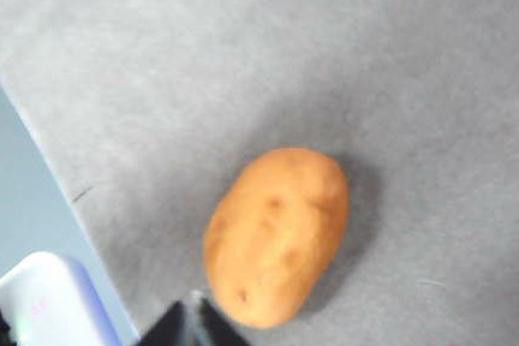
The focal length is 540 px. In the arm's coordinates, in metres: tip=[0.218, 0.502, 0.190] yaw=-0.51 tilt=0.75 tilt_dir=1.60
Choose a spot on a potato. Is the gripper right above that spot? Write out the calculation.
Potato: pixel (278, 226)
Where the gripper would land: (328, 333)
Offset right in the image ≈ -0.009 m
Offset up in the image ≈ 0.044 m
Image right, in the arm's axes = (cos(yaw), sin(yaw)) = (cos(-0.51), sin(-0.51)) = (0.873, -0.488)
Image up, in the arm's axes = (-sin(yaw), cos(yaw)) = (0.488, 0.873)
Move = offset right · image right + offset up · image up = -0.009 · (0.873, -0.488) + 0.044 · (0.488, 0.873) = (0.014, 0.043) m
Target = tip + move = (0.218, 0.502) + (0.014, 0.043) = (0.232, 0.545) m
Distance to move = √(0.014² + 0.043²) = 0.045 m
Lined up (within 0.02 m)? 0.045 ≥ 0.02, so no
